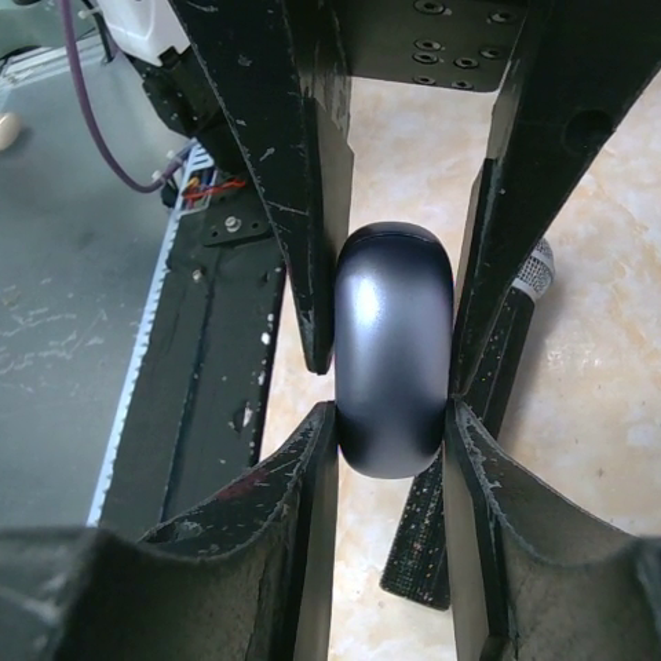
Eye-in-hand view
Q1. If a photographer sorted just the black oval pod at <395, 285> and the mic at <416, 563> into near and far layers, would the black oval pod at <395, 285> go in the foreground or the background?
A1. The foreground

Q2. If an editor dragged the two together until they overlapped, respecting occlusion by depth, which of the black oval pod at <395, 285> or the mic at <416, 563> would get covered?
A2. The mic

